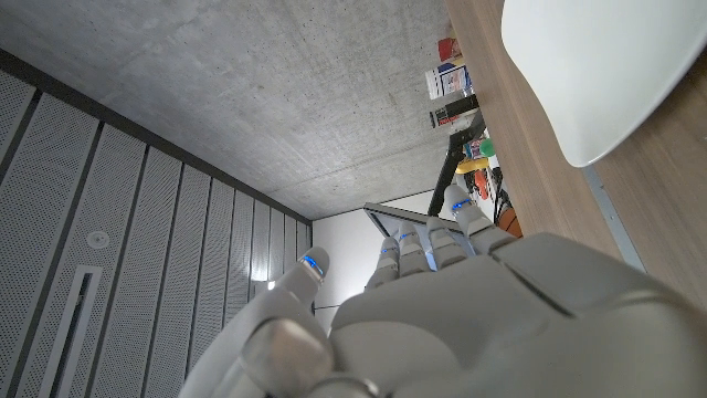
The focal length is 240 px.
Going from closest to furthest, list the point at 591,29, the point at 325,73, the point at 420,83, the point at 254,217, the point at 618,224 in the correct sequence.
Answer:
the point at 591,29 < the point at 618,224 < the point at 325,73 < the point at 420,83 < the point at 254,217

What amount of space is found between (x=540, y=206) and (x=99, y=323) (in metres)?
1.567

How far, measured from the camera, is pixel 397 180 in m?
2.197

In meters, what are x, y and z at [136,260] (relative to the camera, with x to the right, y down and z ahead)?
(-1.065, 0.220, 1.195)

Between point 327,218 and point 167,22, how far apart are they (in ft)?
6.699

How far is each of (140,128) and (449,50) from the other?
1591mm

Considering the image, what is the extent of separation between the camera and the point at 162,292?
4.195ft

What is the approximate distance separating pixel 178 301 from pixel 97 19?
117.4 cm

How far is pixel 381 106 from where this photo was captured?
138.3 cm

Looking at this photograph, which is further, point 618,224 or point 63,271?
point 63,271

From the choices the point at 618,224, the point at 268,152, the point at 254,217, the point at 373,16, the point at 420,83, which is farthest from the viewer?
the point at 254,217

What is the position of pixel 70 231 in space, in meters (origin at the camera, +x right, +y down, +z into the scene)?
(-1.168, 0.077, 1.006)

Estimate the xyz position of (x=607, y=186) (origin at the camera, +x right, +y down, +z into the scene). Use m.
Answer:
(0.216, -0.020, 0.209)

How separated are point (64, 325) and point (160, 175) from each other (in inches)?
28.78

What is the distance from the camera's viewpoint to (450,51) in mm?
1021

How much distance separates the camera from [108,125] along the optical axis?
1197 millimetres

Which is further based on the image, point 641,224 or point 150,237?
point 150,237

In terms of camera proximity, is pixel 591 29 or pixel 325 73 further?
pixel 325 73

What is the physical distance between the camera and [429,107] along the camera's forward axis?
4.684 ft

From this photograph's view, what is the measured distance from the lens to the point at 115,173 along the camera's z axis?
118.4 centimetres

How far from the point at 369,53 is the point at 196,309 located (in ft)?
5.120

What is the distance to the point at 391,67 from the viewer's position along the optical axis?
1.171 meters

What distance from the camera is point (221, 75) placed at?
1114 mm
